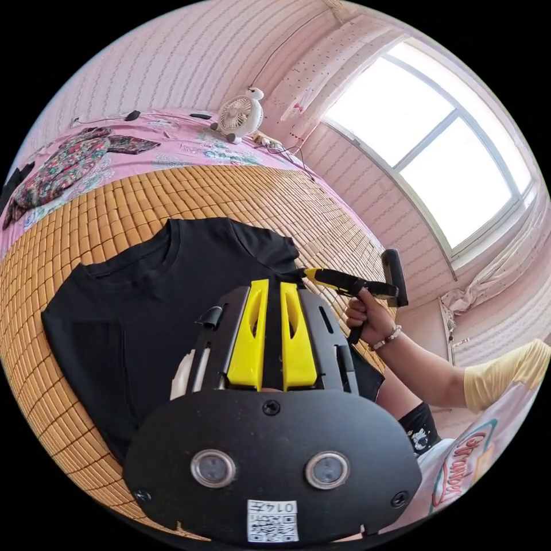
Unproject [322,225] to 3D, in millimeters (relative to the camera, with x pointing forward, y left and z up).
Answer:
(582, -169, 209)

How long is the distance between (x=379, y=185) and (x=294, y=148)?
890mm

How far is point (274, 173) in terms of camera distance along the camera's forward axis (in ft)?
2.071

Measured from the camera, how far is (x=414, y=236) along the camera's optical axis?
1.186 metres

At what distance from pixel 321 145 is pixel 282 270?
65.67 inches

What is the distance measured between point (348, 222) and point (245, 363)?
877 millimetres

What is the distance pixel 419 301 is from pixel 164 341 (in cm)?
212.4

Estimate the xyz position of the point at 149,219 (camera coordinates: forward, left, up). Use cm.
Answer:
(24.9, 25.8, 12.3)

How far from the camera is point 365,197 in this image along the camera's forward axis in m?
1.305

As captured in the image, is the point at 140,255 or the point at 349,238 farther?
the point at 349,238

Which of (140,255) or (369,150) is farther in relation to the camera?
(369,150)

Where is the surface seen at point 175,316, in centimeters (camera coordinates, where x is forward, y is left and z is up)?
(21.0, 15.3, -5.3)

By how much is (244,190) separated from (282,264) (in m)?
0.283

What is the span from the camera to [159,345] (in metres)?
0.177

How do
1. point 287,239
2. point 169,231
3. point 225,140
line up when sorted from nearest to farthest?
point 169,231 → point 287,239 → point 225,140

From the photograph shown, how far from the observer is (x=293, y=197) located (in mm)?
582

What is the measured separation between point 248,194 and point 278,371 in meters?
0.469

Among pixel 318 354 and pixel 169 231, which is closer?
pixel 318 354

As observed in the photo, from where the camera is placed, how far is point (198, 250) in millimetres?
279

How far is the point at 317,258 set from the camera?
18.00 inches

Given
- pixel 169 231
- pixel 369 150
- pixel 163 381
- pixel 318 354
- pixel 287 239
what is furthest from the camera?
pixel 369 150

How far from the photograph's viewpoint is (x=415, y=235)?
3.851 feet

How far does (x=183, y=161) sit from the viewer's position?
383 mm
